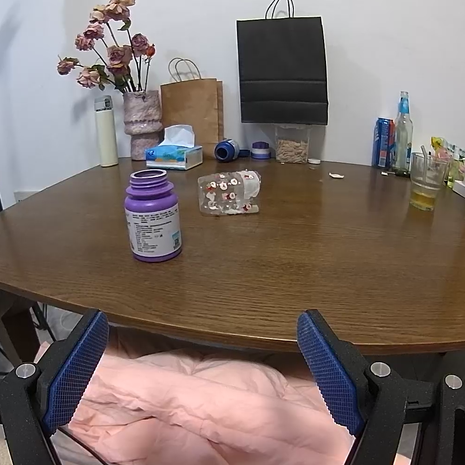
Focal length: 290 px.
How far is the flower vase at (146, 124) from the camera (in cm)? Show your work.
Actual span ≈ 12.5 cm
Opposite edges: (124, 126), (162, 123)
Span in pixels = √((162 - 124)² + (126 - 123)²) = 38 px
Depth = focal length · actual span / span in pixels = 290 · 12.5 / 38 = 95.4 cm
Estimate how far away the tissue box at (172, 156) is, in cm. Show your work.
Actual span ≈ 16.2 cm
Opposite edges: (145, 155), (202, 158)
Span in pixels = √((202 - 145)² + (158 - 155)²) = 57 px
Depth = focal length · actual span / span in pixels = 290 · 16.2 / 57 = 82.4 cm
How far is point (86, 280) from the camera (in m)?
0.303
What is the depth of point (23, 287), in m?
0.289
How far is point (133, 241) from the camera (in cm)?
33.0
